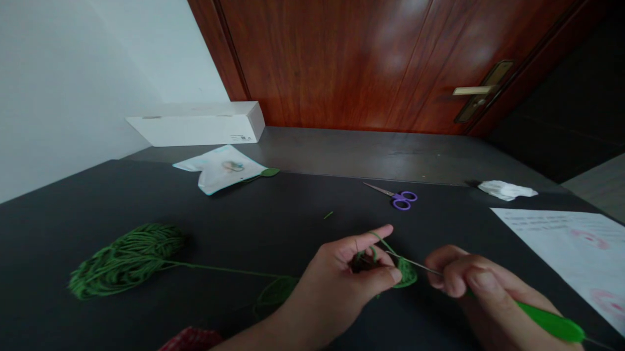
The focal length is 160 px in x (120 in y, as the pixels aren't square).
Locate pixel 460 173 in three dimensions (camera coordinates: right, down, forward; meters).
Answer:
(0.398, -0.007, 0.397)

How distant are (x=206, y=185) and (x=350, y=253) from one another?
0.357m

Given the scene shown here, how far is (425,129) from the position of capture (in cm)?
64.4

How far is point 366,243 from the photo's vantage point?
161mm

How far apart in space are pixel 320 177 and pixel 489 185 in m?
0.380

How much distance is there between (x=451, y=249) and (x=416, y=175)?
0.305 meters

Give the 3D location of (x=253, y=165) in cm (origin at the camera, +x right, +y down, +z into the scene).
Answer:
(-16.2, -3.8, 44.4)

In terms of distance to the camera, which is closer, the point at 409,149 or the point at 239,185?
the point at 239,185

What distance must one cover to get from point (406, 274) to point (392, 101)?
0.703 meters

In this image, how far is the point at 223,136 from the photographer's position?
543 mm

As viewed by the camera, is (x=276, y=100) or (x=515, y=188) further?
(x=276, y=100)

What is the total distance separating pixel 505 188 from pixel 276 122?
2.699 feet

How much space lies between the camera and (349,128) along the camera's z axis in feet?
2.291

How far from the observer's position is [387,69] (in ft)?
1.630

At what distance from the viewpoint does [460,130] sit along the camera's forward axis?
625mm

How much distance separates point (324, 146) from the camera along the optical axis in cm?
56.1

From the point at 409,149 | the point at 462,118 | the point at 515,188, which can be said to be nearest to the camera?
the point at 515,188

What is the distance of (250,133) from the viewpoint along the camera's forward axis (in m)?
0.551

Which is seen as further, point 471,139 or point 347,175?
point 471,139

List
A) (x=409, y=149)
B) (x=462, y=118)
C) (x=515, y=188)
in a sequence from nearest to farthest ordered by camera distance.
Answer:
(x=515, y=188), (x=409, y=149), (x=462, y=118)

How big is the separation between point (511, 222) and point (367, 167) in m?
0.303

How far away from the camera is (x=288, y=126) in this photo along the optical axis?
753 mm

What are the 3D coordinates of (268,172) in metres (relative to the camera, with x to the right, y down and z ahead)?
(-0.111, -0.009, 0.407)
